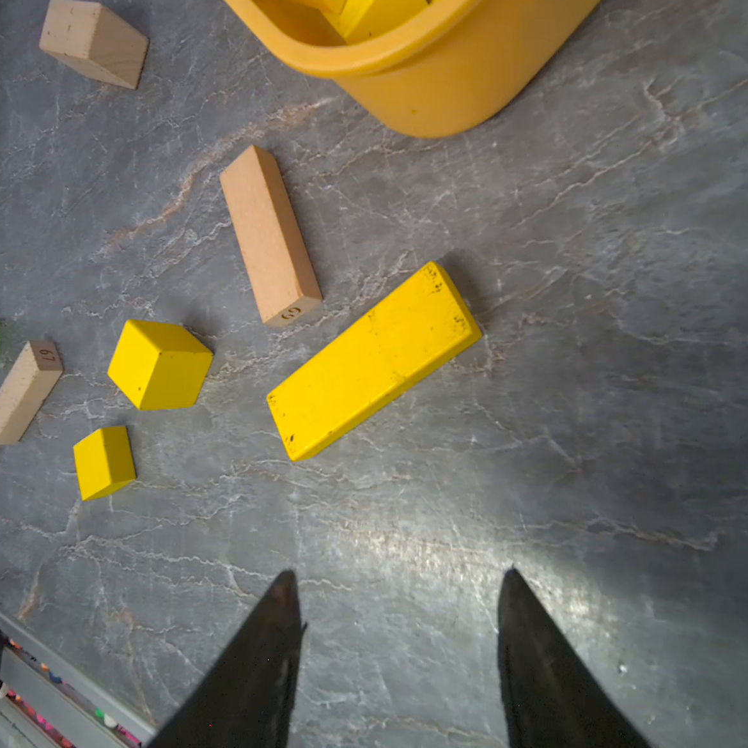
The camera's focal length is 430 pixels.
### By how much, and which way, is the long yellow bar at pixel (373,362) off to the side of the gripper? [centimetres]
About 0.9 centimeters left, I think.

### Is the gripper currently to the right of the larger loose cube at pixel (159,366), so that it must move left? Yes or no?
Yes.

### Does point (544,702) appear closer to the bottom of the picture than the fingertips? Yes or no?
Yes.

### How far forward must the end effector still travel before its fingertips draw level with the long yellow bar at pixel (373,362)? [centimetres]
Approximately 8.0 centimeters.

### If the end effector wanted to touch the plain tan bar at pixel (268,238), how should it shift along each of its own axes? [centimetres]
The plain tan bar at pixel (268,238) is 5.7 centimeters left, 4.6 centimeters up and 12.6 centimeters forward.

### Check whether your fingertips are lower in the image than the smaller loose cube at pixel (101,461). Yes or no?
Yes.

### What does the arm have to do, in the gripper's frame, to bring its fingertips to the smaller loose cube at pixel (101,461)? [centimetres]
Measured from the fingertips in the gripper frame, the smaller loose cube at pixel (101,461) lies 16.1 centimeters left, 6.6 centimeters down and 12.2 centimeters forward.

